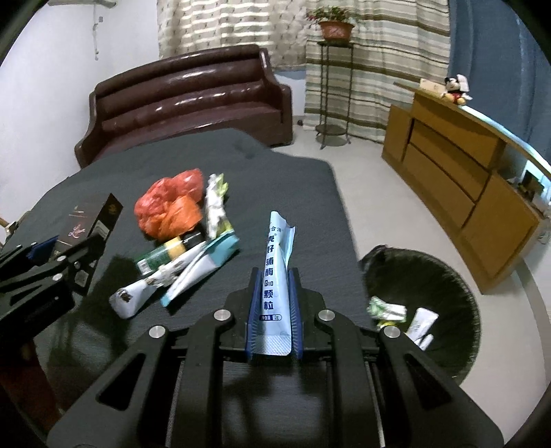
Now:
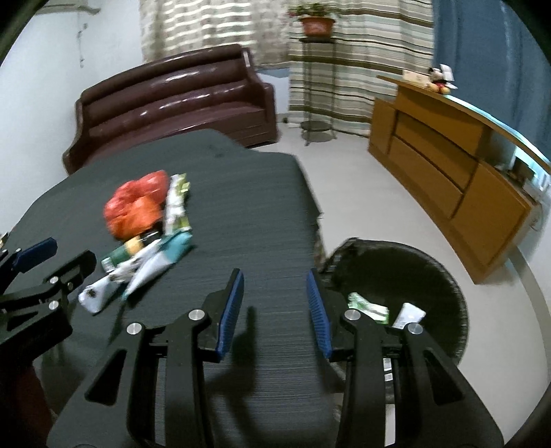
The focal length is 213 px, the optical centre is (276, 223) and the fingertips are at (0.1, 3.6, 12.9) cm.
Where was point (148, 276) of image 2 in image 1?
[192, 281]
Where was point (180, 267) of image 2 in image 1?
[224, 272]
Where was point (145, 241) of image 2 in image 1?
[186, 243]
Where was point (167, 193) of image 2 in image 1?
[206, 193]
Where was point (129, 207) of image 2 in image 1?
[166, 206]
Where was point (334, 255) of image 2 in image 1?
[364, 262]
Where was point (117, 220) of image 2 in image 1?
[153, 219]
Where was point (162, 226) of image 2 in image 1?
[205, 228]
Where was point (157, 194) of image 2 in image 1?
[195, 194]
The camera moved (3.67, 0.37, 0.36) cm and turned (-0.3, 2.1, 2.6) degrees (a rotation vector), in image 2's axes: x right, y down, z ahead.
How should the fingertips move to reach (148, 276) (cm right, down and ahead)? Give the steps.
Match in image 1: (192, 281)
Lens distortion: too large to triangulate
Depth ≈ 15.0 cm
Right of the camera ≈ -10.7 cm
Down from the camera ≈ 4.4 cm
From the fingertips = (right, down, depth) - fingertips = (-10.7, 4.4, 15.0) - (0.1, 3.6, 12.9) = (-10.8, 0.8, 2.1) cm
Would the fingertips close on that exact spot? no
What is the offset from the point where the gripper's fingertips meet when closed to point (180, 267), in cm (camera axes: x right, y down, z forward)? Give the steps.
Match in image 1: (224, 272)
Lens distortion: too large to triangulate
Depth ≈ 16.7 cm
Right of the camera ≈ -8.3 cm
Down from the camera ≈ 3.8 cm
From the fingertips = (right, down, depth) - fingertips = (-8.3, 3.8, 16.7) - (0.1, 3.6, 12.9) = (-8.4, 0.2, 3.8) cm
Would the fingertips close on that exact spot? no
